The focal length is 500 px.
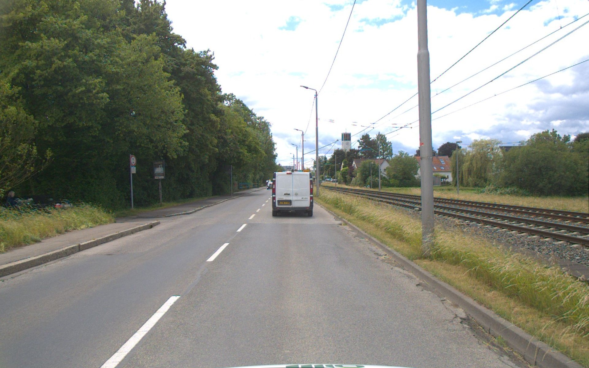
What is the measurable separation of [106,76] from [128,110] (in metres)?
2.40

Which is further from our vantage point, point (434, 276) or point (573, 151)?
point (573, 151)

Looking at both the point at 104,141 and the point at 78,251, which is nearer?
the point at 78,251

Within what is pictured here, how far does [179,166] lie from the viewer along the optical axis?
39393 mm

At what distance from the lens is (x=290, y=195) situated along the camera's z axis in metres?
21.2

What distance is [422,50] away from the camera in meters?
9.43

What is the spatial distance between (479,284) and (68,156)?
2583cm

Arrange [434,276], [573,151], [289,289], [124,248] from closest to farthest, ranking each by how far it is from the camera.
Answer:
[289,289], [434,276], [124,248], [573,151]

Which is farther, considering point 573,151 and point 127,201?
point 573,151

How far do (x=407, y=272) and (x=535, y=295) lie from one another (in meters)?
3.12

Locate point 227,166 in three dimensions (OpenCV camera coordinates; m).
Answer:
(-7.65, -1.48, 52.85)

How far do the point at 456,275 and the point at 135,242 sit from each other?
9.62 m

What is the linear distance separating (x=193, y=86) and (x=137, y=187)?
7.93 m

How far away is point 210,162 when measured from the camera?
49.3m

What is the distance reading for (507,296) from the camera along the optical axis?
6136 mm

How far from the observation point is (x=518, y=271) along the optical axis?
5.93 meters

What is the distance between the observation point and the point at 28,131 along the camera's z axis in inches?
842

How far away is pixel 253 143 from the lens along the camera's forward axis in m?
59.9

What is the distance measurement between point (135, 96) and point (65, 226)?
10.8 m

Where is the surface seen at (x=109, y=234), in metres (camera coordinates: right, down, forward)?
(-5.85, 1.56, 15.27)

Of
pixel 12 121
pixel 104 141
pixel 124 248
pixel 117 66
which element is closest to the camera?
pixel 124 248

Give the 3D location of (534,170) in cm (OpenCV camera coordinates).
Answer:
(3207, -136, 6746)

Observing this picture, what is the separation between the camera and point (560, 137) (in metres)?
74.7
